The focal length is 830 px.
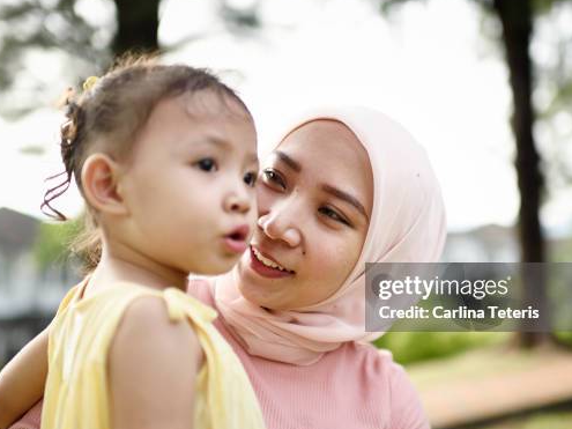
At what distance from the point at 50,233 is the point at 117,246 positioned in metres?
5.79

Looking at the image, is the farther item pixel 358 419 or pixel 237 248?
pixel 358 419

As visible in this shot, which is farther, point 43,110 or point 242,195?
point 43,110

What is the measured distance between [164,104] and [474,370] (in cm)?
620

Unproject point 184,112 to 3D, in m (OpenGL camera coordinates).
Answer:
(-0.13, 0.13, -1.06)

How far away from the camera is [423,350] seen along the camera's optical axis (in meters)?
7.67

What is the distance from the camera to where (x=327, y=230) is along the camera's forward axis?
5.11 feet

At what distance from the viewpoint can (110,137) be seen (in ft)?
3.55

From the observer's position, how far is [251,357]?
5.26ft

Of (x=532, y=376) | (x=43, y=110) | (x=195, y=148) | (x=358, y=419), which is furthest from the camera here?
(x=532, y=376)

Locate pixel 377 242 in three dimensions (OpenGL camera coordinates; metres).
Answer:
(0.18, -0.05, -1.65)

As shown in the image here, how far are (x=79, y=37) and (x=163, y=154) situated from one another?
144 inches

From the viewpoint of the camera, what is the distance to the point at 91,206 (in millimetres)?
1119

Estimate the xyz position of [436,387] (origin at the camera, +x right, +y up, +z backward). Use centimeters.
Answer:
(116, -133, -638)

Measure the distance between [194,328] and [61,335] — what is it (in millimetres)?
214

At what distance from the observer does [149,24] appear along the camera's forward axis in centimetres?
443

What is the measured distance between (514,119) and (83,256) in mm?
5622

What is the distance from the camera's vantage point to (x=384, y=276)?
5.76ft

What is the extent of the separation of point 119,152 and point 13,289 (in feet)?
21.5

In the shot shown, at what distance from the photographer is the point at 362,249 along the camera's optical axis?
1.63 meters

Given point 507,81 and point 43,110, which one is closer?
point 43,110

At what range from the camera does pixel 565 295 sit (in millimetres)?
3931

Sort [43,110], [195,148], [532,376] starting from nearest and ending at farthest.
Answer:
[195,148]
[43,110]
[532,376]
